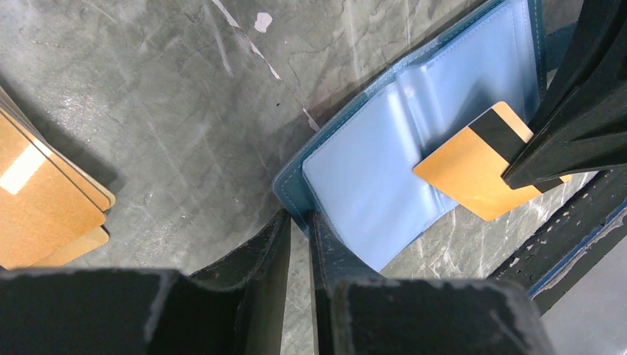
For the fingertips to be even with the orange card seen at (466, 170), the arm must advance 3.4 centimetres.
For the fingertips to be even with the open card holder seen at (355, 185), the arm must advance 1.6 centimetres.
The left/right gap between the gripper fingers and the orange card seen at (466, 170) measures 9.0 centimetres to the right.
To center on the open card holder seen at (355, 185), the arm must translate right.
